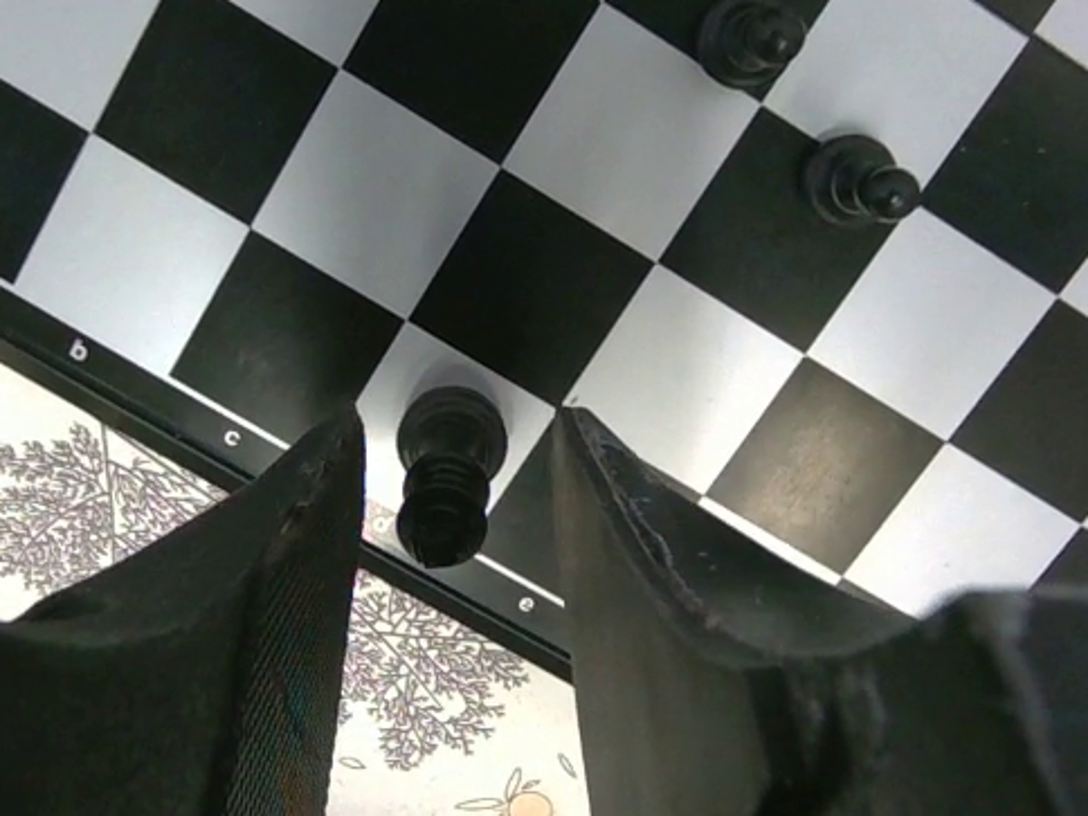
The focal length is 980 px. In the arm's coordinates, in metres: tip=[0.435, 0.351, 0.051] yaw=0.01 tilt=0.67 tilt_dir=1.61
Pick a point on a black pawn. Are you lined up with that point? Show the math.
Black pawn: at (452, 439)
Spot straight below the gripper: (465, 377)
Error right in the image ≈ -0.002 m
Error up in the image ≈ -0.008 m
Image right, in the arm's axes = (cos(yaw), sin(yaw)) = (cos(0.01), sin(0.01)) = (1.000, 0.010)
Image up, in the arm's axes = (-sin(yaw), cos(yaw)) = (-0.010, 1.000)
Move = error right × image right + error up × image up = -0.002 × (1.000, 0.010) + (-0.008) × (-0.010, 1.000) = (-0.002, -0.008) m
Goal = tip + move = (0.435, 0.351) + (-0.002, -0.008) = (0.433, 0.343) m
Length of the move = √((-0.002)² + (-0.008)²) = 0.008 m
Lined up (within 0.02 m)? 0.008 < 0.02, so yes
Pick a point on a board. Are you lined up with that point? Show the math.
Board: at (275, 133)
Spot straight below the gripper: (465, 377)
Error right in the image ≈ -0.033 m
Error up in the image ≈ 0.043 m
Image right, in the arm's axes = (cos(yaw), sin(yaw)) = (cos(0.01), sin(0.01)) = (1.000, 0.010)
Image up, in the arm's axes = (-sin(yaw), cos(yaw)) = (-0.010, 1.000)
Move = error right × image right + error up × image up = -0.033 × (1.000, 0.010) + 0.043 × (-0.010, 1.000) = (-0.033, 0.043) m
Goal = tip + move = (0.435, 0.351) + (-0.033, 0.043) = (0.402, 0.394) m
Length of the move = √((-0.033)² + 0.043²) = 0.054 m
Lined up (within 0.02 m)? 0.054 ≥ 0.02, so no
